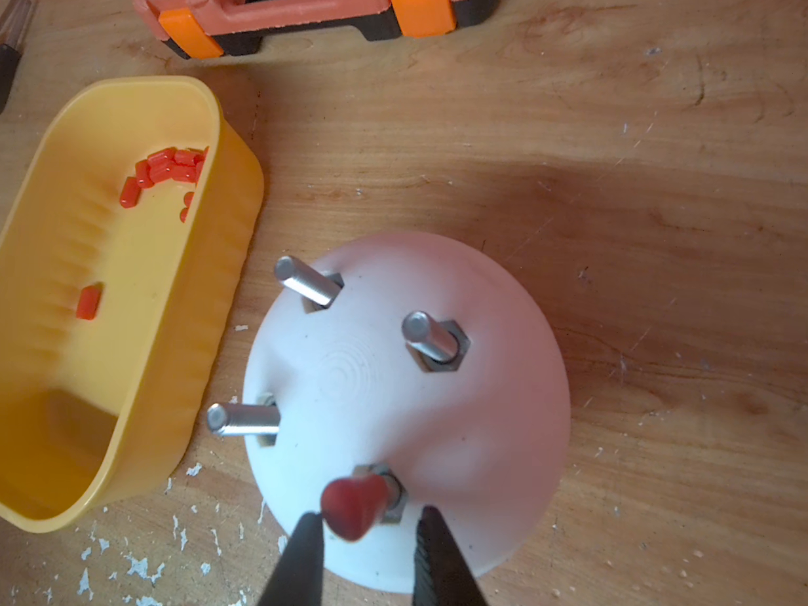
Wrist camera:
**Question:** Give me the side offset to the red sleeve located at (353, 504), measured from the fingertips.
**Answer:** 4 millimetres to the left

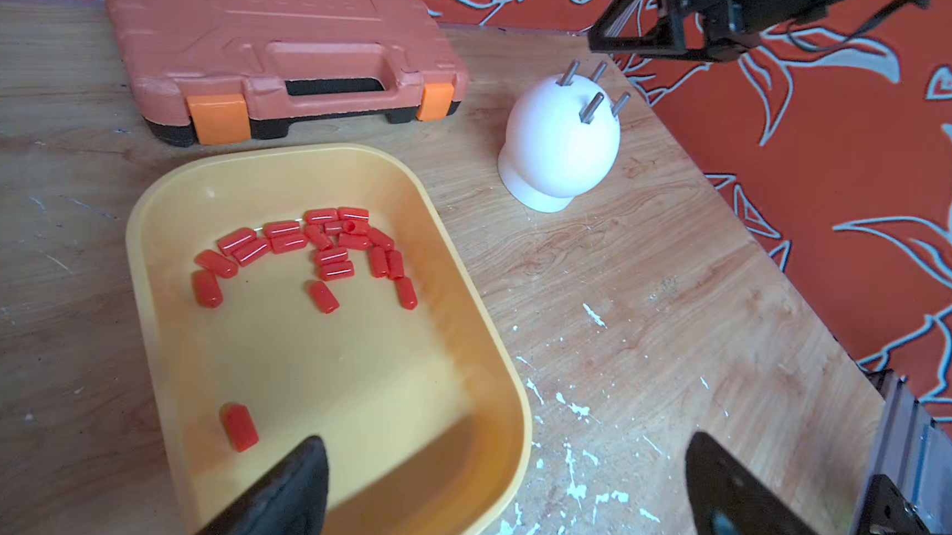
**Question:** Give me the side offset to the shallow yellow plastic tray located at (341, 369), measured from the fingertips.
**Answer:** 113 millimetres to the left

